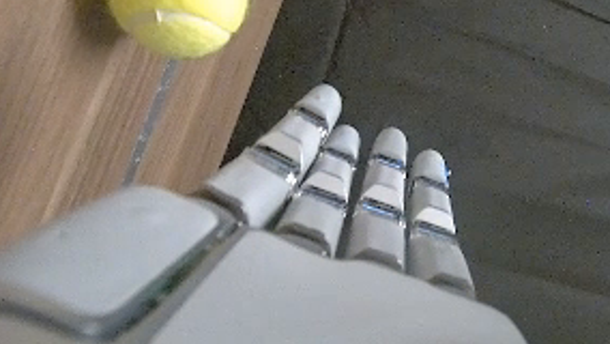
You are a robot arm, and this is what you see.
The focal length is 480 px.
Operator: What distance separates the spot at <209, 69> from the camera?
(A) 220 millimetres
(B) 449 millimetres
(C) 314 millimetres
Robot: (B)
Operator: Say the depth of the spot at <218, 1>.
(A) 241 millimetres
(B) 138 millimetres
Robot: (A)
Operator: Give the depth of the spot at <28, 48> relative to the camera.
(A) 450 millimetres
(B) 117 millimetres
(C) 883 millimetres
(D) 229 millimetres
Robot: (D)
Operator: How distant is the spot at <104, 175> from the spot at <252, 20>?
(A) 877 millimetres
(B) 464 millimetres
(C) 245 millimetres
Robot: (C)
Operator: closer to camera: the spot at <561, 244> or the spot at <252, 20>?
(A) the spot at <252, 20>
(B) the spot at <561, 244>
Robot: (A)
